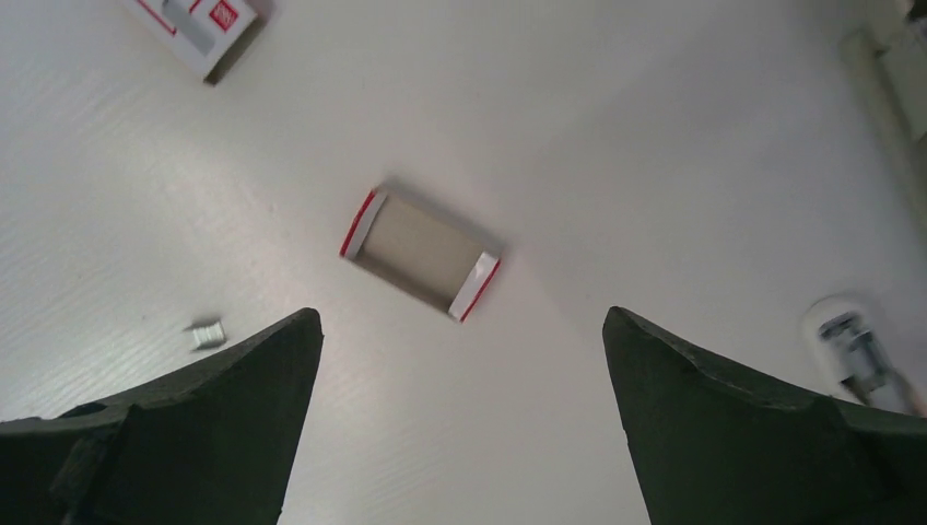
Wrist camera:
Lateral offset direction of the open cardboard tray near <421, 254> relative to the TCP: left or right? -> left
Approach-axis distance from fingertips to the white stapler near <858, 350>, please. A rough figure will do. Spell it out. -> three centimetres
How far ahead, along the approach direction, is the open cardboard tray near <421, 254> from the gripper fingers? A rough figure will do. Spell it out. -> seven centimetres
